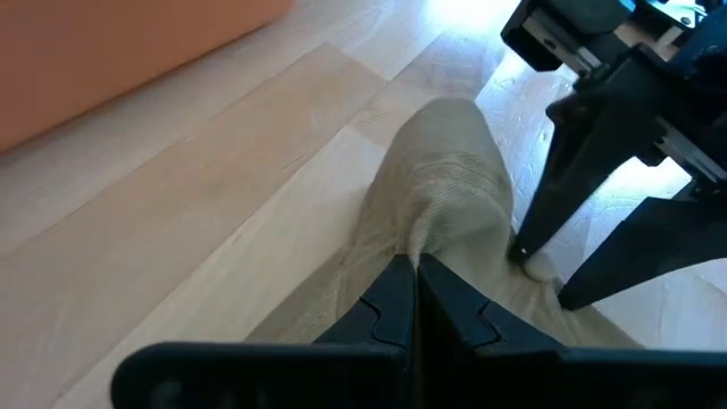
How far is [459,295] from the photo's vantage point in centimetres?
7.7

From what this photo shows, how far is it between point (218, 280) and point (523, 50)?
0.17m

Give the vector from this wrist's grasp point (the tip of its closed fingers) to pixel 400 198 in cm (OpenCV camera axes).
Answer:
(0.2, -2.3, 1.9)

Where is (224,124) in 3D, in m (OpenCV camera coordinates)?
(-0.067, -0.040, 0.172)

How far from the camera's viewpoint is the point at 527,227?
17.9 centimetres

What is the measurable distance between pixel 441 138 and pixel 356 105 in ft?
0.26

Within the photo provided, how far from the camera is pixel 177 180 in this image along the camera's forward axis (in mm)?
152

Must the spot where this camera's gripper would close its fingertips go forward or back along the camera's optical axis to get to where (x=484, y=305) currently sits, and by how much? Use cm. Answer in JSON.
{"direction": "back", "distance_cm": 3.6}

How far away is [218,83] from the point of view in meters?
0.18

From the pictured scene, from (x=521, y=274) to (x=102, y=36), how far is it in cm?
19.6

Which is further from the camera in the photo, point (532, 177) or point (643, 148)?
point (532, 177)

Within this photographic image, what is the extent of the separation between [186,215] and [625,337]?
209mm

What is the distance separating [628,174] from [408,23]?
187mm

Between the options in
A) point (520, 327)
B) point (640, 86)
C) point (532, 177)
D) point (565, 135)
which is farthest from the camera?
point (532, 177)

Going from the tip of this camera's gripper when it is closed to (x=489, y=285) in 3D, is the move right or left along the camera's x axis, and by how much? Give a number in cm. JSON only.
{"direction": "right", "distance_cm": 4.6}

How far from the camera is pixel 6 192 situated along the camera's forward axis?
130 millimetres

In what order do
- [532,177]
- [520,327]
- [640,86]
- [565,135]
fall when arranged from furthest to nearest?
[532,177], [565,135], [640,86], [520,327]

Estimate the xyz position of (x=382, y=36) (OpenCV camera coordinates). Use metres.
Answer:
(0.010, -0.116, 0.247)

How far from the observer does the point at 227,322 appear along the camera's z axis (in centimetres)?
12.9

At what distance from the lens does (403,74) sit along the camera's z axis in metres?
0.23

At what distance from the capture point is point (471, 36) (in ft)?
0.93

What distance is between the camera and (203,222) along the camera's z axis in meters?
0.15

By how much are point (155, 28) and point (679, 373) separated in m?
0.17

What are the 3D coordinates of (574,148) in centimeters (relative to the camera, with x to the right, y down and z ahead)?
(9.9, -2.9, 17.4)

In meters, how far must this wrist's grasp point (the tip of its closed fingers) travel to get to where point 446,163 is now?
0.05

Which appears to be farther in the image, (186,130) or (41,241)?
(186,130)
